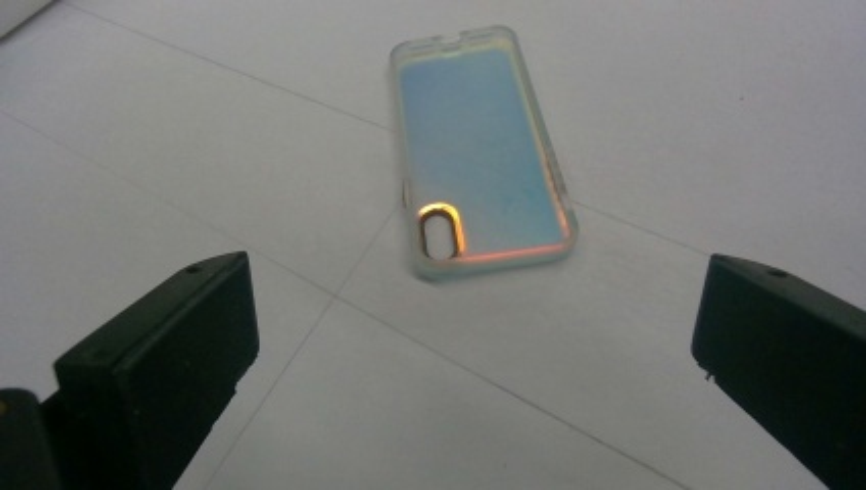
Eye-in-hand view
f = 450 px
1. Is the phone case at [480, 154] more than 20 cm wide, edge to edge? Answer yes or no.
No.
2. What's the z-distance of the phone case at [480, 154] from the camera?
~23.0 cm.
